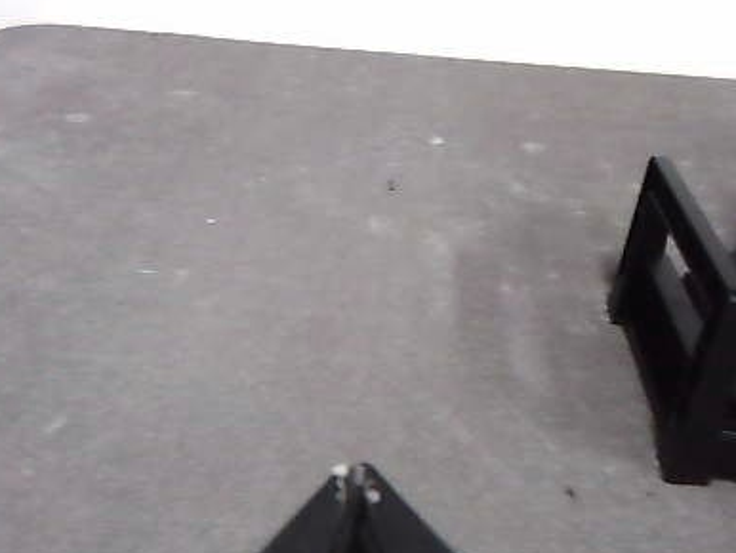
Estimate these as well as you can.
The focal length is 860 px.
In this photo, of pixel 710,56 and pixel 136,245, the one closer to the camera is pixel 136,245.
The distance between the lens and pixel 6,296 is 39 cm.
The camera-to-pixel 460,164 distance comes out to 56 cm.
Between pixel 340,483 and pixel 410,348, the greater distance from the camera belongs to pixel 410,348.
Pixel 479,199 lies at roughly 52 cm from the camera.
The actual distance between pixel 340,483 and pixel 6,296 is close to 31 cm.
